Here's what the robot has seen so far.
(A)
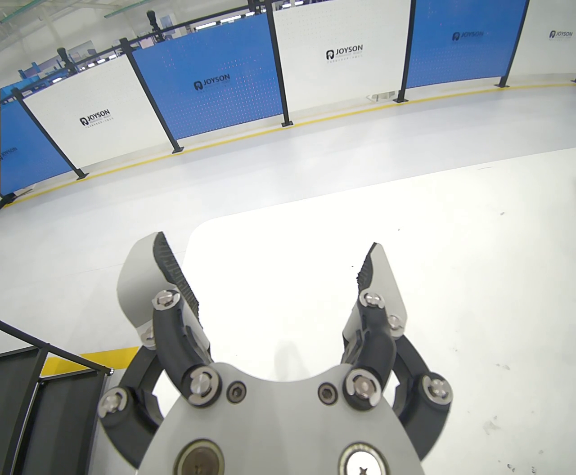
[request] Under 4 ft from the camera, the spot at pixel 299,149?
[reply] Nope
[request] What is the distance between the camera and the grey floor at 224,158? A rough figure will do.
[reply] 8 ft
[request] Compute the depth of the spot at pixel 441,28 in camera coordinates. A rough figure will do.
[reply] 6 ft
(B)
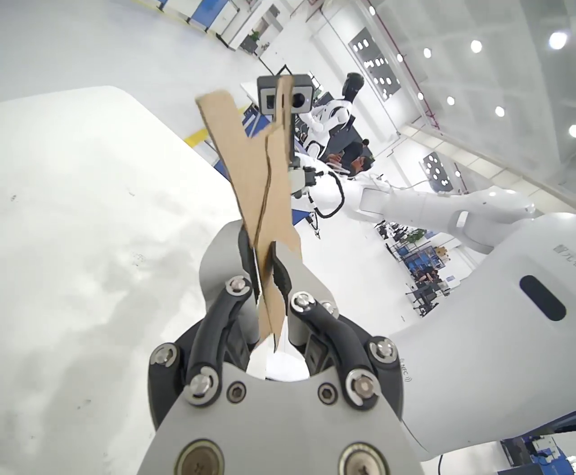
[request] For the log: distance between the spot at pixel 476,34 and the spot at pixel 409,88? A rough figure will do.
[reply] 8 ft
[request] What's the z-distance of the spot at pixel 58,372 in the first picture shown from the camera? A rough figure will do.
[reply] 3 ft
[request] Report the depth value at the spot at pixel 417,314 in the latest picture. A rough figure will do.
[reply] 17 ft
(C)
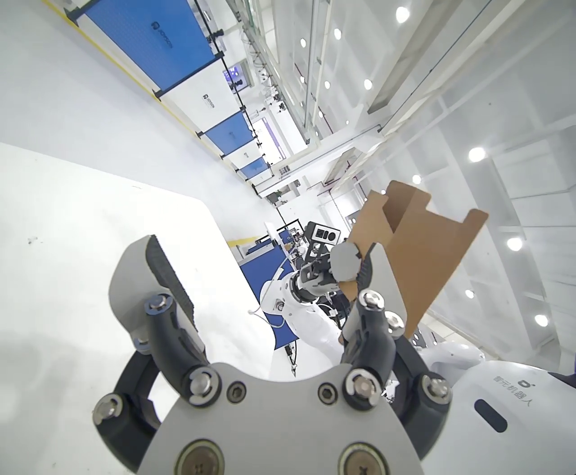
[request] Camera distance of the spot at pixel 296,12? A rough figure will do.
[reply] 16 ft
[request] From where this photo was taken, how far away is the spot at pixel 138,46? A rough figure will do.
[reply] 7 ft
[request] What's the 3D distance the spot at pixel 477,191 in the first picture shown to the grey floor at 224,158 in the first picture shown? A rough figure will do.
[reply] 8 ft
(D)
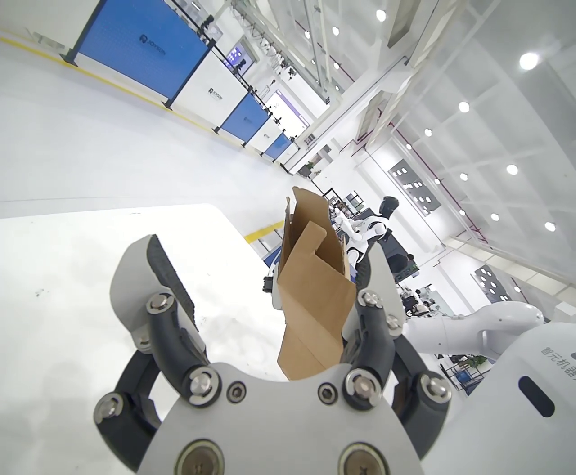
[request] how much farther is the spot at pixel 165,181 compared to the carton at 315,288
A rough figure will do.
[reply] 6 ft
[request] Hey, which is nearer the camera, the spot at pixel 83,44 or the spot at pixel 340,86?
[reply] The spot at pixel 83,44
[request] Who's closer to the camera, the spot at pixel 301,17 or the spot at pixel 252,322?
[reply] The spot at pixel 252,322
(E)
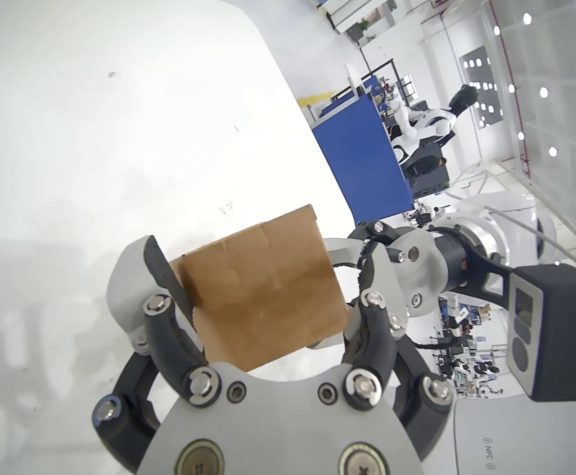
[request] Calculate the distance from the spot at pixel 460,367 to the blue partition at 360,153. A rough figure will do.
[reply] 19 ft
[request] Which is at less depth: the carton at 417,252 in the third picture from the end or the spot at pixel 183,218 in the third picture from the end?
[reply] The carton at 417,252 in the third picture from the end
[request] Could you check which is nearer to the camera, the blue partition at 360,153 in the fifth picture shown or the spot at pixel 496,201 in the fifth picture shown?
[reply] The spot at pixel 496,201 in the fifth picture shown
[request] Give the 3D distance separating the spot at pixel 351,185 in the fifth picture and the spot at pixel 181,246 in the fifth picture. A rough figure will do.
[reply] 4 ft
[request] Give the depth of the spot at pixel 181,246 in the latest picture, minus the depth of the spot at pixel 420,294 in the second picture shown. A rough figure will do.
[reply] -17 ft
